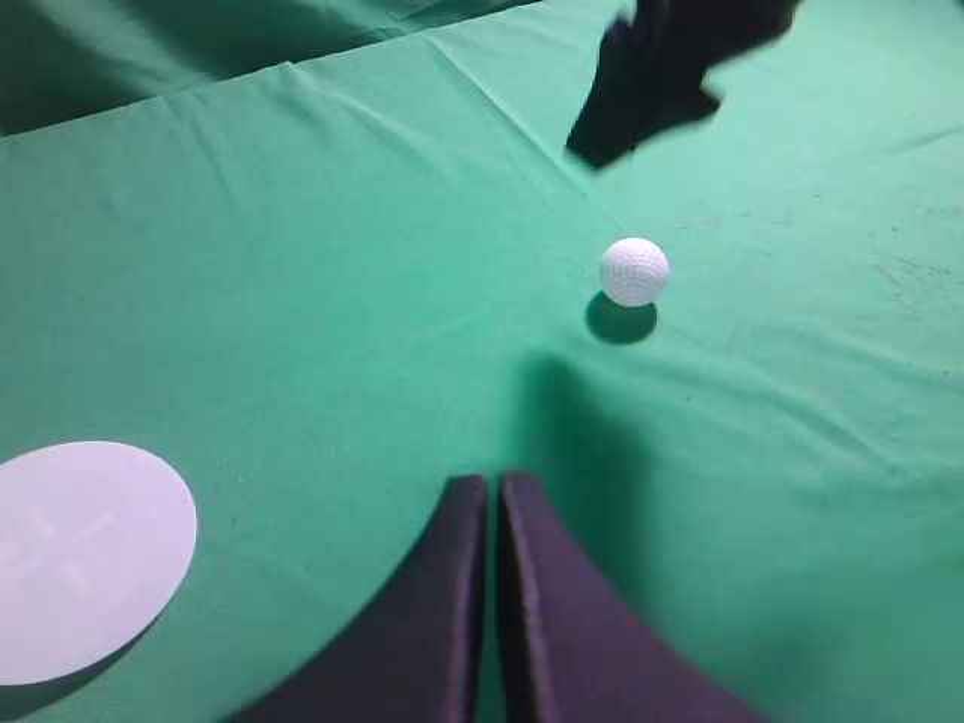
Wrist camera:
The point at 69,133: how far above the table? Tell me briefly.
It's 0.0 inches up.
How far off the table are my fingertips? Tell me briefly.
The drop is 8.1 inches.
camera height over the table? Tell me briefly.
It's 12.4 inches up.
